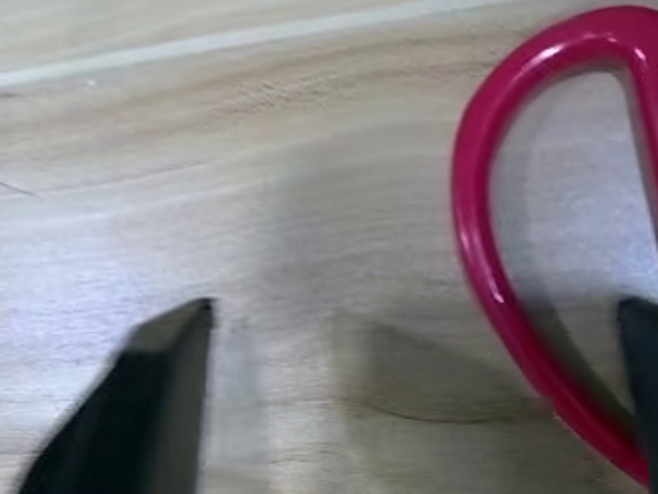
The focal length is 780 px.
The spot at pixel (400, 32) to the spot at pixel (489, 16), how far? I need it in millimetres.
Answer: approximately 17mm
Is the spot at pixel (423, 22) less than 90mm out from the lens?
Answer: nope
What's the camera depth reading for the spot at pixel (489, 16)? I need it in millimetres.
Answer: approximately 144mm
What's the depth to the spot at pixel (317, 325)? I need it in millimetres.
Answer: approximately 149mm
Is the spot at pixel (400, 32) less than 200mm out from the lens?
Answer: yep
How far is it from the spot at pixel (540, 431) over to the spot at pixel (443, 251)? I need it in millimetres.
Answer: approximately 36mm
